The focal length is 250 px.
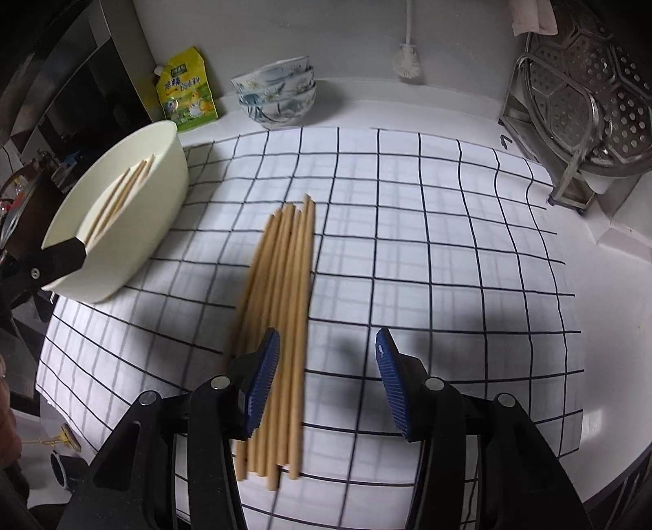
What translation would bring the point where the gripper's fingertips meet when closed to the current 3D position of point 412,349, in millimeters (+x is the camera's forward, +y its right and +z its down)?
(39, 60, 15)

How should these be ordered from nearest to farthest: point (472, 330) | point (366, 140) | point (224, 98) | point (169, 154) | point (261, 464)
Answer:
point (261, 464) < point (472, 330) < point (169, 154) < point (366, 140) < point (224, 98)

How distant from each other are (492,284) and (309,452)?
196 mm

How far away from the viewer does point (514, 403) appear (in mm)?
59

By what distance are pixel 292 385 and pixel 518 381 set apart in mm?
176

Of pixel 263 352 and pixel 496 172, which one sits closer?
pixel 263 352

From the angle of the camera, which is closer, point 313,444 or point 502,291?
point 313,444

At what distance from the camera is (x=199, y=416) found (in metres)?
0.06

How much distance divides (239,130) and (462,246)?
0.38 metres

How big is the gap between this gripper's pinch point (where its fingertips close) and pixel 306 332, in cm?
5.5

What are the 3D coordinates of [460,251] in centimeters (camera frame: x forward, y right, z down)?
(20.0, 11.8, -2.4)

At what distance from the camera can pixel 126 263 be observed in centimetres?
19.7

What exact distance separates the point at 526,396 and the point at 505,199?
0.21 metres

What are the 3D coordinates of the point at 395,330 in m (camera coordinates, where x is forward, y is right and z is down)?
(0.177, 0.050, 0.038)

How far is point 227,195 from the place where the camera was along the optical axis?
0.856 ft

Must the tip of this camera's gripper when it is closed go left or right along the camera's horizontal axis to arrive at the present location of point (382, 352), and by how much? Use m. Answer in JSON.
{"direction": "right", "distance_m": 0.024}

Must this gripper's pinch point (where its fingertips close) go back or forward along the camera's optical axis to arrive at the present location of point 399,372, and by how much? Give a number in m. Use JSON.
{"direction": "back", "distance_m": 0.042}

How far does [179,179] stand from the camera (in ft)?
0.78

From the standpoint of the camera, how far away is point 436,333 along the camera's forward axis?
0.562ft

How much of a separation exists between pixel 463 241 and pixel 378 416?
16.5 cm

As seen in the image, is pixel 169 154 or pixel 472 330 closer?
pixel 472 330

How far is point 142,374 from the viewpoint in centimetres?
17.2

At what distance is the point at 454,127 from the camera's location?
304 mm

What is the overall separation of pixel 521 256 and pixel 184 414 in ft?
0.90

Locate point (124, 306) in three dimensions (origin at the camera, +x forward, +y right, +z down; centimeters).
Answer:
(20.8, -22.3, 3.1)

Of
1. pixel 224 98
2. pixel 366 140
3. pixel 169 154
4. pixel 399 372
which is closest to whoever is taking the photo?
pixel 399 372

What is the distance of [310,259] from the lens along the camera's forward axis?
208 mm
